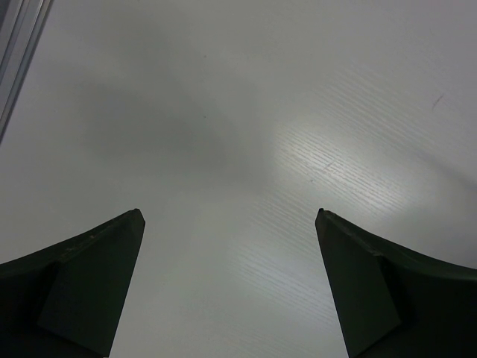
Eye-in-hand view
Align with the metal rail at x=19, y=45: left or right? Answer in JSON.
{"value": "left"}
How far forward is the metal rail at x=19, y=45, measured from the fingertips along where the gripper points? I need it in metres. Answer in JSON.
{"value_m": 0.180}
